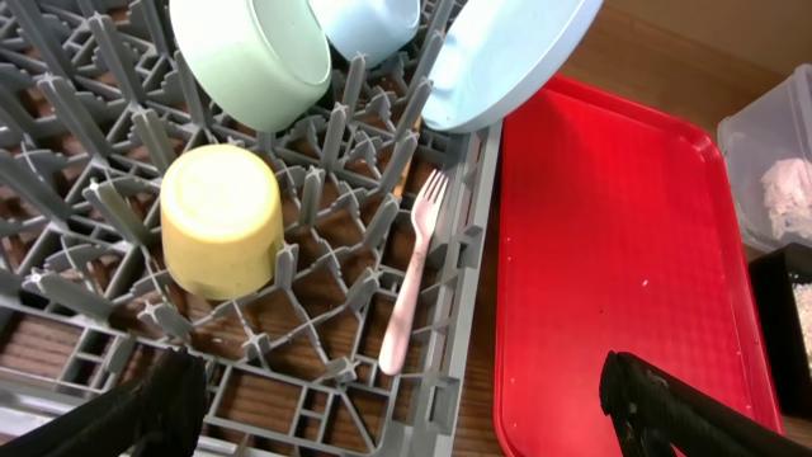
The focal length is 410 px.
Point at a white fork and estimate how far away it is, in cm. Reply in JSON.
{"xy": [412, 274], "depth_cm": 31.0}
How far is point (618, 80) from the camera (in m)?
0.519
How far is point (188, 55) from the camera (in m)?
0.246
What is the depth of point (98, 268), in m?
0.281
